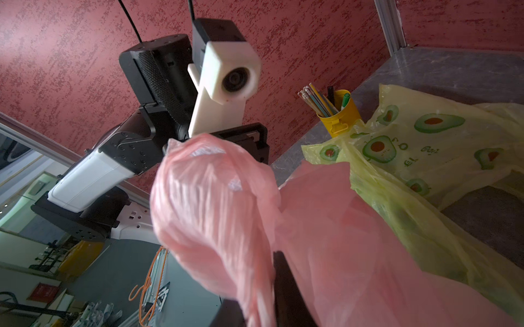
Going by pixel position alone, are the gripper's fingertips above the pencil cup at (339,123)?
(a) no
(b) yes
a
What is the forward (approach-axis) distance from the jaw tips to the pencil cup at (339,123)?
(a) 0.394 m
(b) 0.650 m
a
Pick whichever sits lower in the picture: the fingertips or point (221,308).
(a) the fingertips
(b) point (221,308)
b
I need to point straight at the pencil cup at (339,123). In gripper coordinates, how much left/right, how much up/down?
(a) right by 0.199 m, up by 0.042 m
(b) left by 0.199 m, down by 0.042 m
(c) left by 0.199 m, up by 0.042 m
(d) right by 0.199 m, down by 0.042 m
d
